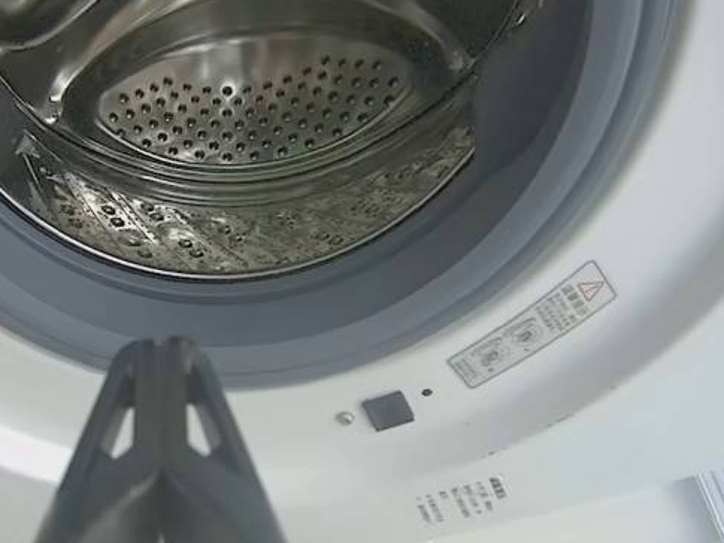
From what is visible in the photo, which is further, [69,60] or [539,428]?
[69,60]

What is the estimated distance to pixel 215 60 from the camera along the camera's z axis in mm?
748

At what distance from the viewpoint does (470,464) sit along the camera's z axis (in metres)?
0.404

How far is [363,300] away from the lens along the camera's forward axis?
385 millimetres

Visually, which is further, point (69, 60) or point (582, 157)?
point (69, 60)

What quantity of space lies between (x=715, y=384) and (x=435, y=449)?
0.131 metres

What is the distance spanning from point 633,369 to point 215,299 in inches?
8.35

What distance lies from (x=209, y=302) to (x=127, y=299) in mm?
48

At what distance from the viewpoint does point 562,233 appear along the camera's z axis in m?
0.348

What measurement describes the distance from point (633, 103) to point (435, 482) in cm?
20.8

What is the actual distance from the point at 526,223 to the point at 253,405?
0.162m

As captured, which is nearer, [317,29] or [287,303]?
[287,303]

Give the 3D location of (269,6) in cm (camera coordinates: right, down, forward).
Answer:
(-9.0, -25.7, 72.5)

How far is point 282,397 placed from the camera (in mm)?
392

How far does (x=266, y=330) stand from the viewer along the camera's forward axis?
0.392 metres

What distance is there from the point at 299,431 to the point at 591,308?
0.513 ft

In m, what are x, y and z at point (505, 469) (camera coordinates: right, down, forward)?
(0.072, 0.103, 0.404)

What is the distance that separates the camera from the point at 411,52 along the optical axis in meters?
0.766

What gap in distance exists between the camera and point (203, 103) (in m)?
0.771

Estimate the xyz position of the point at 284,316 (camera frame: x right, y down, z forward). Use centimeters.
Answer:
(-4.1, 2.4, 39.8)

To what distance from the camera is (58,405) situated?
1.244ft
